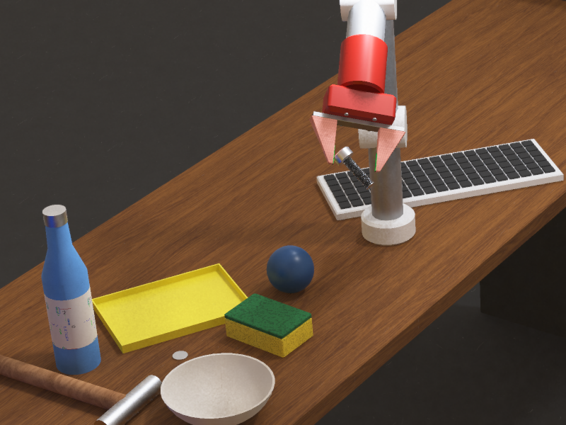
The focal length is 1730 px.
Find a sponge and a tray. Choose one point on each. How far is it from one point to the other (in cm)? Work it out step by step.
Sponge: pixel (269, 325), depth ~ 228.0 cm
Tray: pixel (168, 307), depth ~ 240.3 cm
Offset in the image plane ~ 14.2 cm
Depth offset = 240.3 - 228.0 = 12.3 cm
Total distance = sqrt(offset in the image plane**2 + depth offset**2) = sqrt(14.2**2 + 12.3**2) = 18.8 cm
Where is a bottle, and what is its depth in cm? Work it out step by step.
Position in the image: (68, 298)
Edge pixels: (44, 293), (89, 285)
Size in pixels = sqrt((89 - 44)**2 + (293 - 285)**2) = 46 px
Real size ~ 5.9 cm
Distance = focal length * real size / size in pixels = 1730 * 5.9 / 46 = 221.9 cm
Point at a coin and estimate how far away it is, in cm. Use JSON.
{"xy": [180, 355], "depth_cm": 229.4}
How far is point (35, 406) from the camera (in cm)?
221.9
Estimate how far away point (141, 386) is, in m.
2.19
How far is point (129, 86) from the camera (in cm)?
496.2
